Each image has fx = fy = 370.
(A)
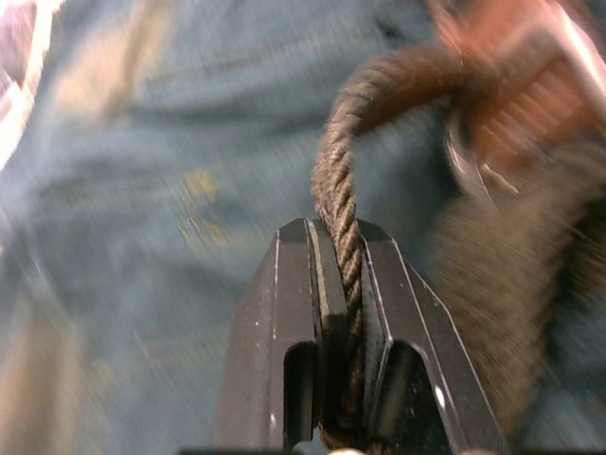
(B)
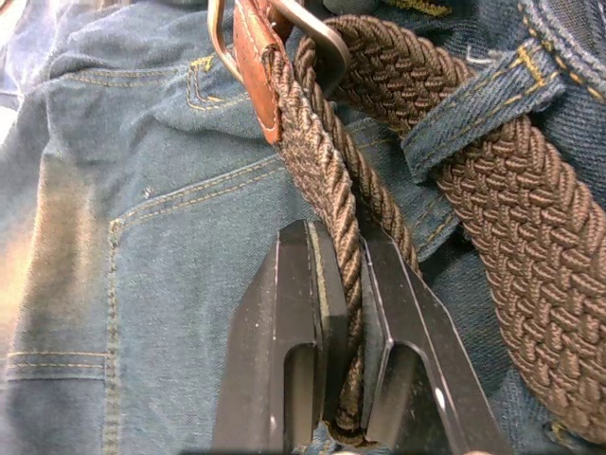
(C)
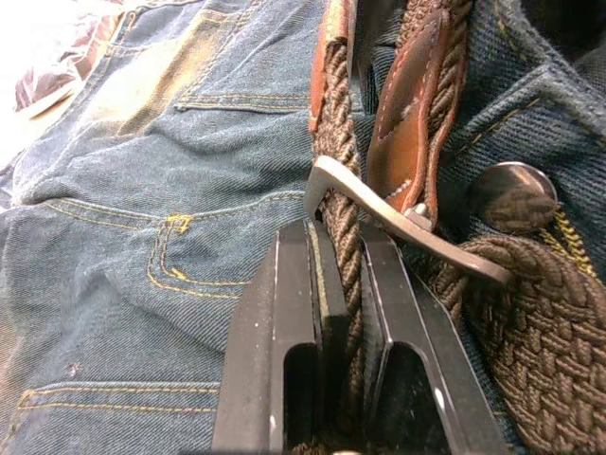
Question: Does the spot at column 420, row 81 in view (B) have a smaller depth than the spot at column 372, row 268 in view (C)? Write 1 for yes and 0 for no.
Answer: 0

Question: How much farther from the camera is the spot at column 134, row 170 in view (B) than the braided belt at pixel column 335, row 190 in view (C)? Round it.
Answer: 6 in

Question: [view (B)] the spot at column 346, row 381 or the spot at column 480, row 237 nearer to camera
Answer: the spot at column 346, row 381

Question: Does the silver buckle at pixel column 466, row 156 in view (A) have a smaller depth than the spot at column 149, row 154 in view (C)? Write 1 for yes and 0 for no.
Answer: 1

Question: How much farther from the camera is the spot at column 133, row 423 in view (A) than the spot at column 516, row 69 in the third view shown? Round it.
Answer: 4 in

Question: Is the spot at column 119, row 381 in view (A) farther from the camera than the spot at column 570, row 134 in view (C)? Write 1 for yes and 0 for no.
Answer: 1

